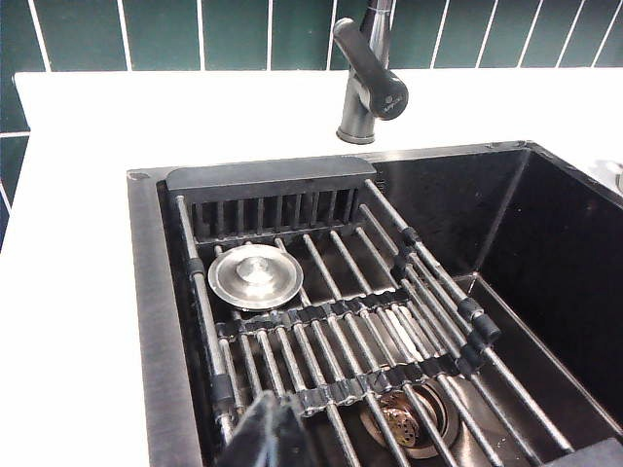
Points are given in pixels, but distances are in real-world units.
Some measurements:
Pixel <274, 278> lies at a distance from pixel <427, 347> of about 14.9 cm.
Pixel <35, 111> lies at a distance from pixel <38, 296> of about 27.0 cm.
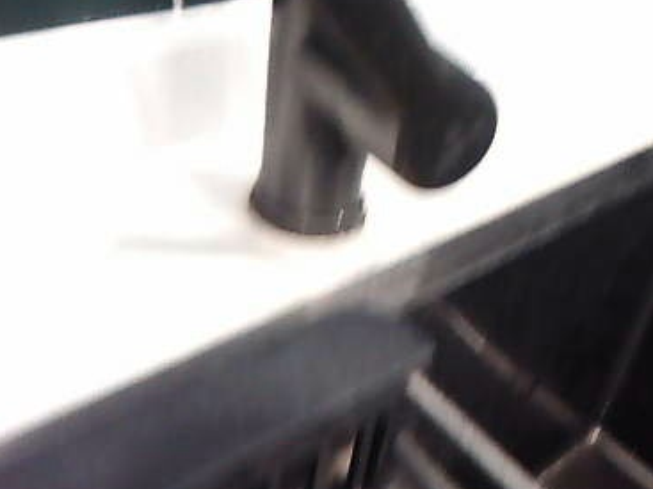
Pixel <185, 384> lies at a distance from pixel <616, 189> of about 22.9 cm.
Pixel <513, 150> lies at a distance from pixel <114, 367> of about 22.9 cm.
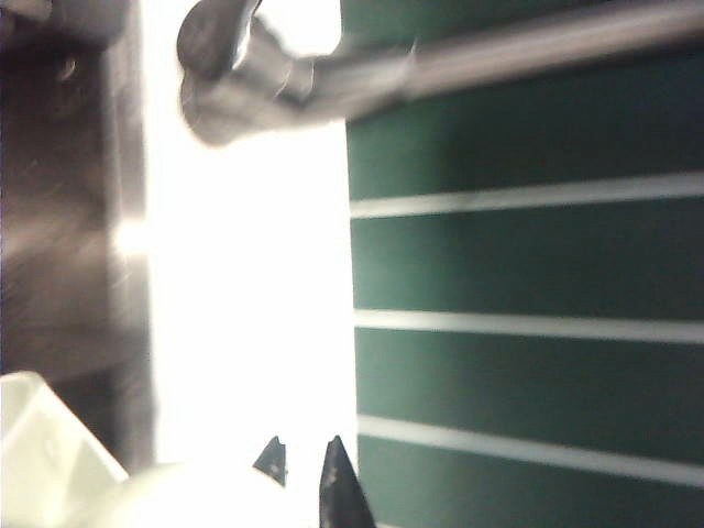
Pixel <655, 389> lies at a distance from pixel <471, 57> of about 20.6 cm.
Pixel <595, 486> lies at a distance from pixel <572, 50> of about 24.3 cm.
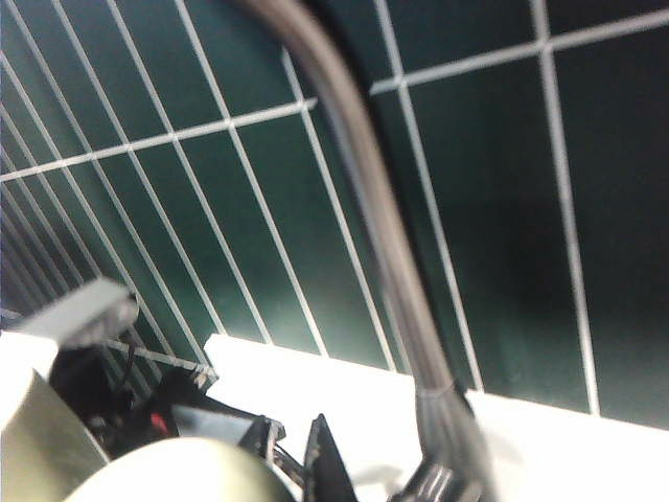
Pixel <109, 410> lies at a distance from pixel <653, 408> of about 32.7 cm.
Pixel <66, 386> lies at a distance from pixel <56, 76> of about 35.2 cm.
